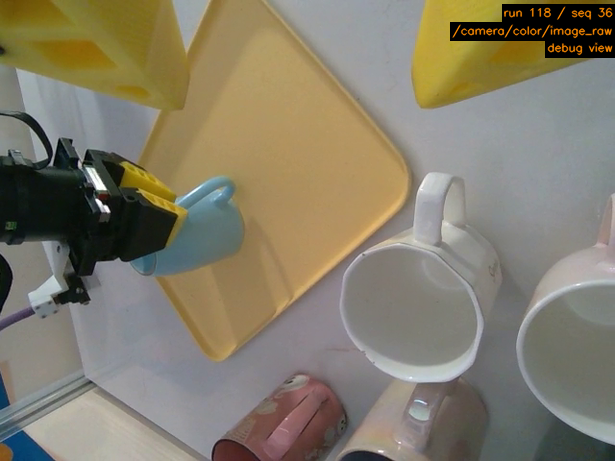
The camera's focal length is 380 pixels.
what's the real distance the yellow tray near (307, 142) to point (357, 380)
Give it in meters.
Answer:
0.244 m
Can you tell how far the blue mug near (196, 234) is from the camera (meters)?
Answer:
0.365 m
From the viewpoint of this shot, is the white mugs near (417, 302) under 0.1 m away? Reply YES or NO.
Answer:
NO
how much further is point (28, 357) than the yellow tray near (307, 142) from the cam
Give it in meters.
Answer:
0.419 m
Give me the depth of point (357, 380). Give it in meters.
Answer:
0.386 m
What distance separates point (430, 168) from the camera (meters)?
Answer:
0.293 m
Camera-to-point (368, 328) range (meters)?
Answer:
0.239 m
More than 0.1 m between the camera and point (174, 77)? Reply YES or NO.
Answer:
NO
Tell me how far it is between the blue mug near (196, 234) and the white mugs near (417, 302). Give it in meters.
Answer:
0.213 m
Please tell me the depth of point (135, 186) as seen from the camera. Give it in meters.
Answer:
0.330 m
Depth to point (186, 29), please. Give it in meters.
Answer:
0.403 m
